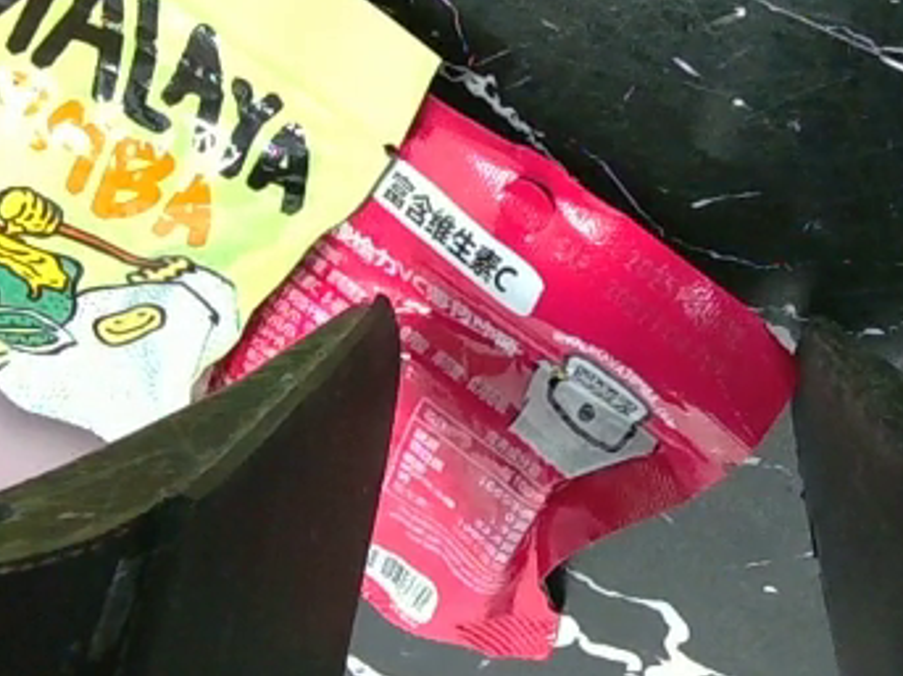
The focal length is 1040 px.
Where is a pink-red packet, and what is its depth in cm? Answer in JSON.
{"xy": [583, 385], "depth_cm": 14.7}
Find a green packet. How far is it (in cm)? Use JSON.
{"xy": [138, 103], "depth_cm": 14.4}
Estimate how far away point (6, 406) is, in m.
0.18
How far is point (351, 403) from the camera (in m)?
0.13
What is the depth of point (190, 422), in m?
0.10
